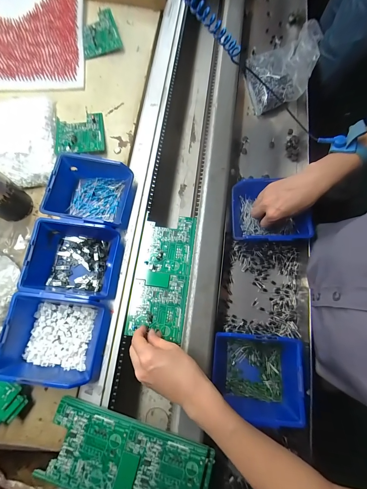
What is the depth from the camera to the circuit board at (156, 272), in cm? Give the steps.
Edges: (184, 216), (164, 339)
Real size parallel to the image plane: about 22.0 cm
Size in the image = sqrt((184 - 164)^2 + (339 - 216)^2) = 125 px
Focal length: about 240 px
Depth = focal length * real size / size in the image = 240 * 22.0 / 125 = 42.2 cm
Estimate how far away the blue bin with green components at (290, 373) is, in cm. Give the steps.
Edges: (258, 336), (258, 427)
Real size parallel to the image plane: about 14.7 cm
Size in the image = 427 - 336 = 91 px
Depth = focal length * real size / size in the image = 240 * 14.7 / 91 = 38.8 cm
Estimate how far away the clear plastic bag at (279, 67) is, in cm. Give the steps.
Edges: (246, 84), (322, 37)
Real size parallel to the image plane: about 20.2 cm
Size in the image = sqrt((322 - 246)^2 + (84 - 37)^2) = 89 px
Depth = focal length * real size / size in the image = 240 * 20.2 / 89 = 54.5 cm
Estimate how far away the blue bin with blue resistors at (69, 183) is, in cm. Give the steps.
Edges: (48, 180), (133, 198)
Real size parallel to the image plane: about 15.9 cm
Size in the image = sqrt((133 - 48)^2 + (198 - 180)^2) = 87 px
Depth = focal length * real size / size in the image = 240 * 15.9 / 87 = 43.9 cm
